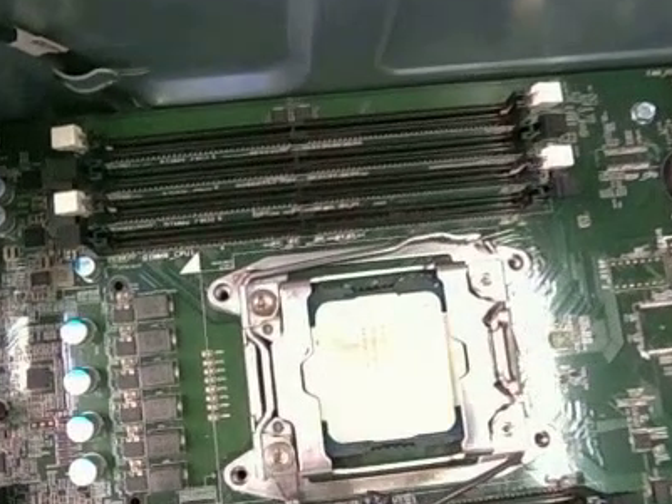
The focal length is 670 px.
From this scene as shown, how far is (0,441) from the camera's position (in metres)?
0.20

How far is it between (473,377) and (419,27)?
10.5 cm

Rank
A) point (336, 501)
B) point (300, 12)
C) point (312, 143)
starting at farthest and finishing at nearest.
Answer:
point (312, 143), point (336, 501), point (300, 12)

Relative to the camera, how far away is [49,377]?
20.0 cm

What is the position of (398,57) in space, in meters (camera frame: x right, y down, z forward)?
(0.019, -0.061, 0.211)

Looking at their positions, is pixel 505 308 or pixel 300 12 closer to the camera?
pixel 300 12

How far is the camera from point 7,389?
0.653 feet

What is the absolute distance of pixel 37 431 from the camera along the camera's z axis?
0.20 meters

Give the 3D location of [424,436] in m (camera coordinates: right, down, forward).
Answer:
(0.027, 0.056, 0.201)

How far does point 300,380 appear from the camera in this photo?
20.0cm

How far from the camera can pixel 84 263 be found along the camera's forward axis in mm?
200

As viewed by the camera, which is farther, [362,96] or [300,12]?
[362,96]

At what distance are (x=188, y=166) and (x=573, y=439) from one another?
0.15 meters

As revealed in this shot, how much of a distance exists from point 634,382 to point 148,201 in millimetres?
166

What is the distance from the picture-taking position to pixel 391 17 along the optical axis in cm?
18.7

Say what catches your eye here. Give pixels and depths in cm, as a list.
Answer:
- cpu (384, 367): 20.1 cm

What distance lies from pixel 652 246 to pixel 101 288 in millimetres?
180

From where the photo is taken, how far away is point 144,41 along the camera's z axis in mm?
186
